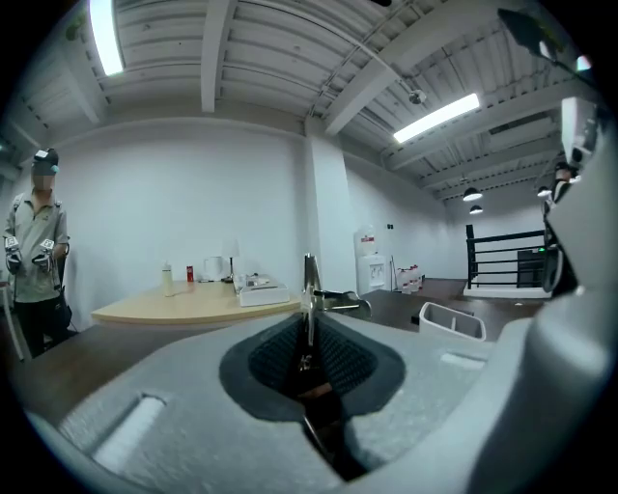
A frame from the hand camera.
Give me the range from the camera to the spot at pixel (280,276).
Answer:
1595mm
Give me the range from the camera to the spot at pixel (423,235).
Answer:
3370mm
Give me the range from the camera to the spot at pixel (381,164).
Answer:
2638mm
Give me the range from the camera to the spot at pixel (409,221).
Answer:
3074mm
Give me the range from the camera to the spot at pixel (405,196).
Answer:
3101mm
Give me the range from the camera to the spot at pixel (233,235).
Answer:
1390mm
